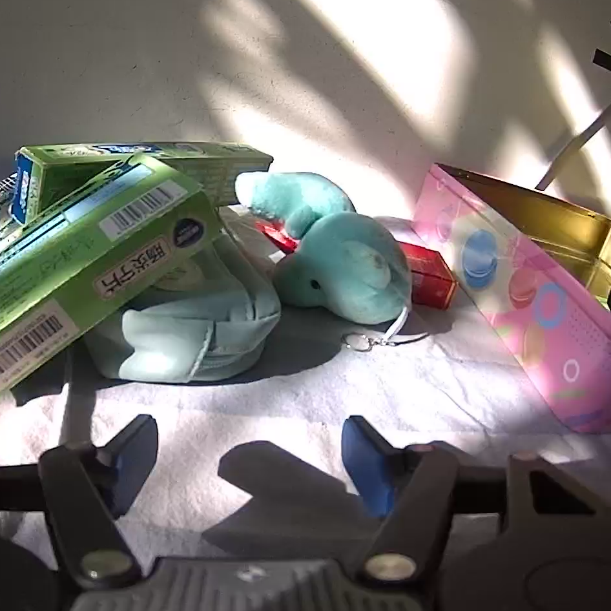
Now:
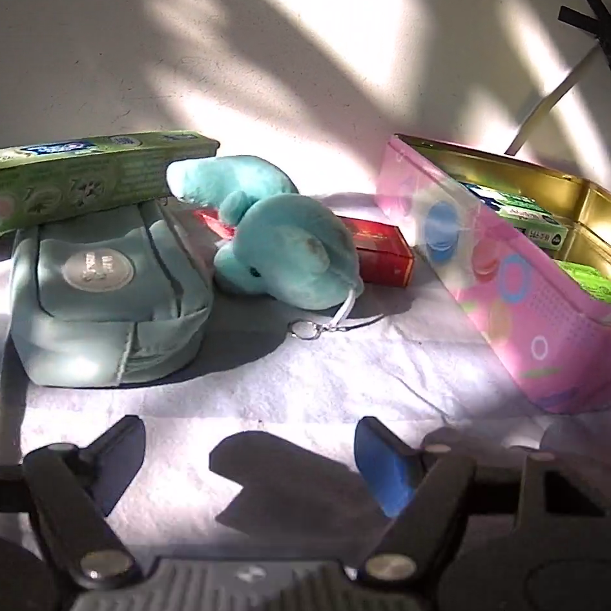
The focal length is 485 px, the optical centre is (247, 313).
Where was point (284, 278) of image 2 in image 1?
[344, 292]
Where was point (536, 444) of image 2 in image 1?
[564, 459]
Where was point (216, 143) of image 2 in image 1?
[270, 158]
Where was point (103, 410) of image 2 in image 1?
[173, 405]
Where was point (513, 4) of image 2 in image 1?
[551, 45]
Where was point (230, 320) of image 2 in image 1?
[289, 328]
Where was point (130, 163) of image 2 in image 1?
[194, 170]
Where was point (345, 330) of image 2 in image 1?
[394, 345]
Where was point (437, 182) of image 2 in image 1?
[477, 211]
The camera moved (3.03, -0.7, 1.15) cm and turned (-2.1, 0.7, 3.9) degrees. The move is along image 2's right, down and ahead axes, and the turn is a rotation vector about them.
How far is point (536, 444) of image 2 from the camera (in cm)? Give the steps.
Same point in image 1: (564, 459)
Lens distortion: too large to triangulate
Estimated depth ≈ 21.4 cm
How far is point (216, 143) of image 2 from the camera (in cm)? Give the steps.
Same point in image 1: (270, 158)
Lens distortion: too large to triangulate
Estimated depth ≈ 35.7 cm
